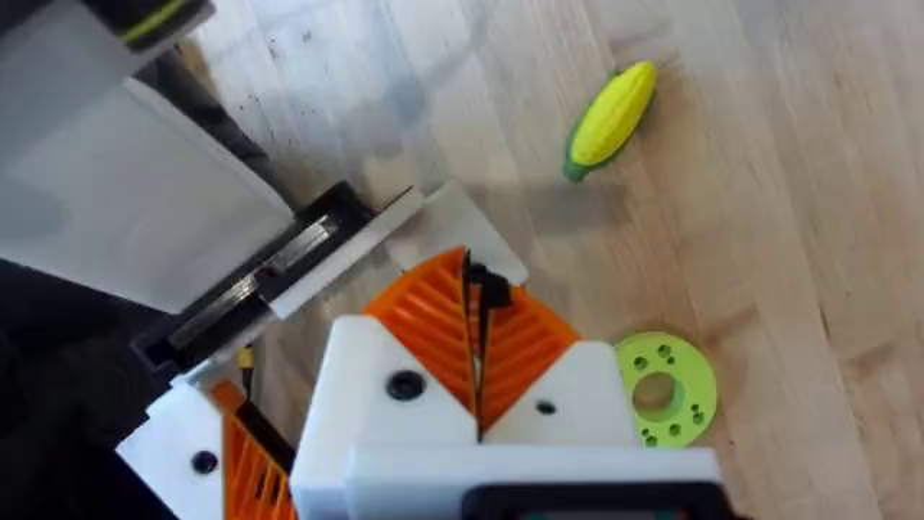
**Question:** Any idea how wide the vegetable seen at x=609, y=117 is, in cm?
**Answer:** Around 3.4 cm

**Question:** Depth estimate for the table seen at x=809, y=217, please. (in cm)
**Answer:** Around 38.7 cm

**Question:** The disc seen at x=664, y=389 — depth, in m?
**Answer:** Around 0.398 m

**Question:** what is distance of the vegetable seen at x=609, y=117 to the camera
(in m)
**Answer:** Around 0.348 m

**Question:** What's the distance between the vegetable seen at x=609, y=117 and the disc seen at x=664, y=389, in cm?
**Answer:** Around 20.6 cm

